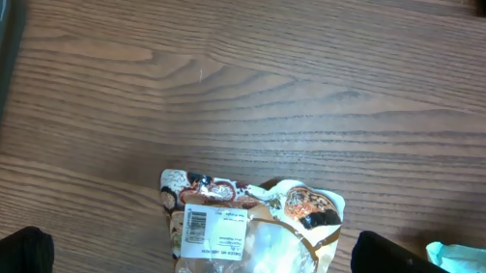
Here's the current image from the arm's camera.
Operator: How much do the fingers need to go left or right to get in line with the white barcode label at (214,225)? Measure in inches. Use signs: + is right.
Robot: +0.5
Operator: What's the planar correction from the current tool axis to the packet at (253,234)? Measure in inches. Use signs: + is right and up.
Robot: (+1.7, -4.1)
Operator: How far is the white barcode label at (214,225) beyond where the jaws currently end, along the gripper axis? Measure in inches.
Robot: 4.5
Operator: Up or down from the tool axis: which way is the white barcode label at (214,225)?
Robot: down
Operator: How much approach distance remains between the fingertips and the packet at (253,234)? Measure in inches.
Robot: 4.4
